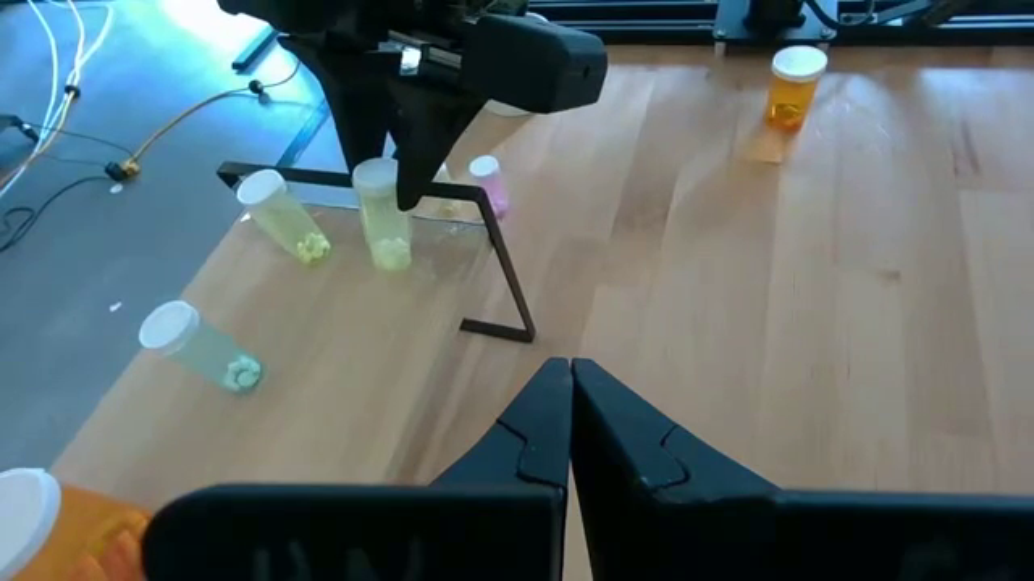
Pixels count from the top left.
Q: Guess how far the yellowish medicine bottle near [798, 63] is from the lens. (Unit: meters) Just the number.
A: 0.475
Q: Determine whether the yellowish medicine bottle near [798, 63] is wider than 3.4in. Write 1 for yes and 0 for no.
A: 0
